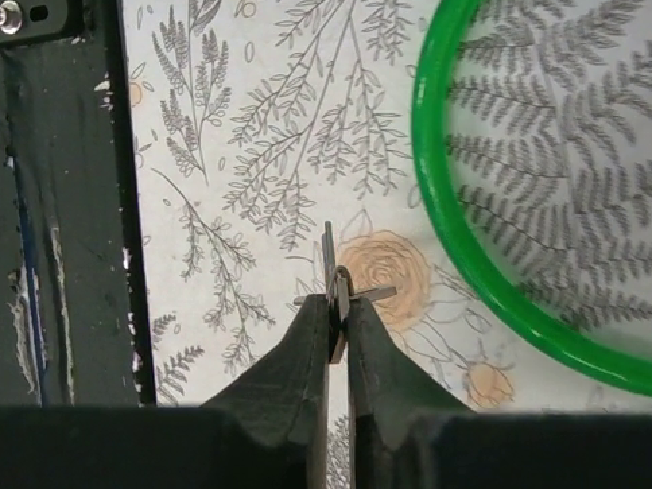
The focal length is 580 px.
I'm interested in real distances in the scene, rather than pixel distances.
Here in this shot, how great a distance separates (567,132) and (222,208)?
0.141 metres

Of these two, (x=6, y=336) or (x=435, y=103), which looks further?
(x=6, y=336)

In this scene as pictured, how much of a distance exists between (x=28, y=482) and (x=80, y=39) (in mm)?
274

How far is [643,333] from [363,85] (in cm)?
13.4

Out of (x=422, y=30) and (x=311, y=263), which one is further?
(x=311, y=263)

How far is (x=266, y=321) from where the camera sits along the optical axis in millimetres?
252

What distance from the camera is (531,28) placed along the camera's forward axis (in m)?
0.196

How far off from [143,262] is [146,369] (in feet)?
0.171

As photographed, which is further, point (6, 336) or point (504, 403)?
point (6, 336)

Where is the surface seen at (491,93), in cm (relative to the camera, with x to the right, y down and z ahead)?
(5.9, -5.4, 20.4)

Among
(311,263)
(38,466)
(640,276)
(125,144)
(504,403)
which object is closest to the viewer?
(38,466)

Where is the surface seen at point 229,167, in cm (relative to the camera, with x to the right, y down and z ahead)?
(-4.0, -3.2, 24.8)

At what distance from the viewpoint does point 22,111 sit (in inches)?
11.16

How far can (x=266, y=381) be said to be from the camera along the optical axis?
0.090 meters

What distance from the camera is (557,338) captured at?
20.0cm

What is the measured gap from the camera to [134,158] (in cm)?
27.2

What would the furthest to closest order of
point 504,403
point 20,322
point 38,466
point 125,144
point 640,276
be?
1. point 20,322
2. point 125,144
3. point 504,403
4. point 640,276
5. point 38,466

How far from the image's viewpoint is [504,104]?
0.203m

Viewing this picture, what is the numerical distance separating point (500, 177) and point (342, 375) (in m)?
0.137

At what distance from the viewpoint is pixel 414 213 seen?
0.725 feet

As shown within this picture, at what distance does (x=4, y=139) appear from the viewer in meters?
0.287

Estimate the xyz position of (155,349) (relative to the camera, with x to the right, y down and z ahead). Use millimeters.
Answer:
(-80, 49, 276)

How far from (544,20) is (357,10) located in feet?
0.223
